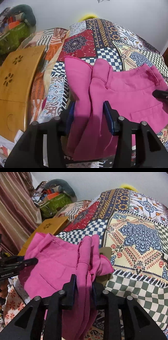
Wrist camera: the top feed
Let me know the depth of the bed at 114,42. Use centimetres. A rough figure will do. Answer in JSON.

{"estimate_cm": 32}

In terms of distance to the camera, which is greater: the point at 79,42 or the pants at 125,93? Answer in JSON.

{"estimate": "point at 79,42"}

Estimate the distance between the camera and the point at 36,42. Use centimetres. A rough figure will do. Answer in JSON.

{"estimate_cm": 46}

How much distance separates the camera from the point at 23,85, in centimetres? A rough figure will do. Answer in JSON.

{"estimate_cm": 25}

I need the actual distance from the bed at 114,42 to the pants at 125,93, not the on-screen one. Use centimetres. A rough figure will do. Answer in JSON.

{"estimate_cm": 29}

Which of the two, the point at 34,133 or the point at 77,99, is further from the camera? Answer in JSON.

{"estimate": "point at 77,99"}

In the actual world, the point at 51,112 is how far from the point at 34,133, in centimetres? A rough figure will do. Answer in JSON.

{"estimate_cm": 9}

